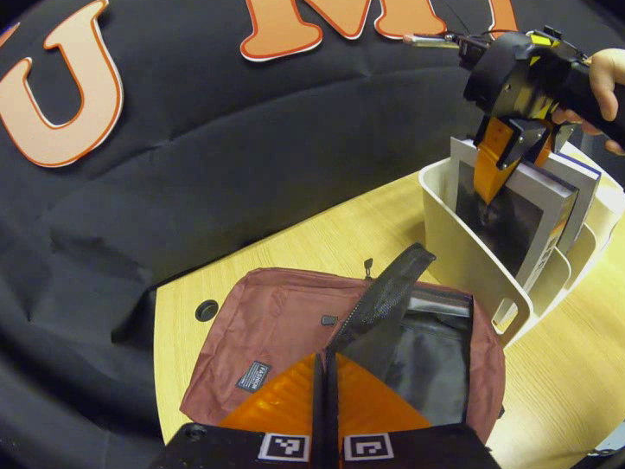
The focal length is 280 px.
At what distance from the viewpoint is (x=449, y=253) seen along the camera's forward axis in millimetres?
369

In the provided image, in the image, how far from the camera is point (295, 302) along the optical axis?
1.294ft

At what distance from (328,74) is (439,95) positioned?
0.857ft

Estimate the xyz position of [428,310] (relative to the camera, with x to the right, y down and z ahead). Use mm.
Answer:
(151, 110, 325)

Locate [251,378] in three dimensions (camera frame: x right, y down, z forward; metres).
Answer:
(-0.082, 0.217, 0.317)

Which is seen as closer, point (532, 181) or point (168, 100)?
point (532, 181)

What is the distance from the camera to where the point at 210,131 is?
386 millimetres

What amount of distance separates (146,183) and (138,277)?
0.285 m

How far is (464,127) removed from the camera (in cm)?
55.6

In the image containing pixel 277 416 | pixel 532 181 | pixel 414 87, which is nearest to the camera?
pixel 277 416

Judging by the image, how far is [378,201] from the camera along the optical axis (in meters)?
0.613

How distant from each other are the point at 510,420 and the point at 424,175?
0.422 metres

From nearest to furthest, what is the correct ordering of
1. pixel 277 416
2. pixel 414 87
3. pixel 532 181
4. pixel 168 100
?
pixel 277 416 → pixel 532 181 → pixel 168 100 → pixel 414 87

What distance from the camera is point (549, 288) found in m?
0.267

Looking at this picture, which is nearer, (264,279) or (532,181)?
(532,181)

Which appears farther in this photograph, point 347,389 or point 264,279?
point 264,279

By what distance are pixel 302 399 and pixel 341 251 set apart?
449 mm

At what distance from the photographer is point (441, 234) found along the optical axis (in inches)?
14.50

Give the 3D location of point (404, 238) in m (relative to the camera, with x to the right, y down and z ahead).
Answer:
(0.179, 0.007, 0.515)

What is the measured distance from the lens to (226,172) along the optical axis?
17.88 inches

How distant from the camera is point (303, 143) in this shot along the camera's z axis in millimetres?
463

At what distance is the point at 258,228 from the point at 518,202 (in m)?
0.480

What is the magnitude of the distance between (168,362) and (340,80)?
663 mm
